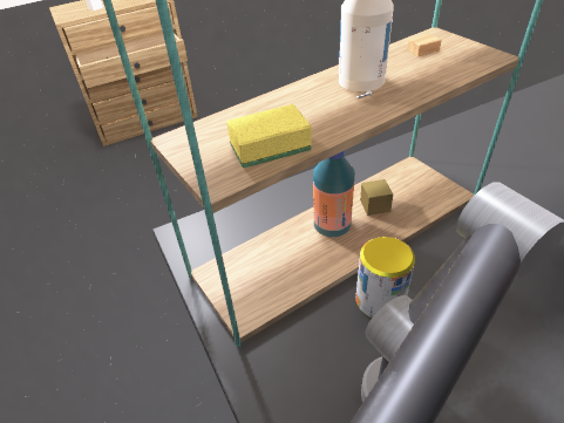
Give the depth of the cube @ column 376, row 197 relative to the camera. I need it in millimetres. Answer in a sentence.
From where the picture was taken, the cube @ column 376, row 197 is about 796 millimeters away.

In three-dimensional space, how far apart are the sponge @ column 269, row 135 and the bottle @ column 365, row 32 (millimetres)? Answer in a sentence.
The 3D distance between the sponge @ column 269, row 135 and the bottle @ column 365, row 32 comes to 195 millimeters.

Figure out whether the sponge @ column 269, row 135 or the block @ column 423, row 45 is nearer the camera. Answer in a sentence.
For the block @ column 423, row 45 versus the sponge @ column 269, row 135, closer to the camera is the sponge.

Please tell me the depth of the bottle @ column 365, row 32 as seen from the camera. I need it in millimetres. Answer in a sentence.
As far as I can tell, the bottle @ column 365, row 32 is 570 millimeters from the camera.

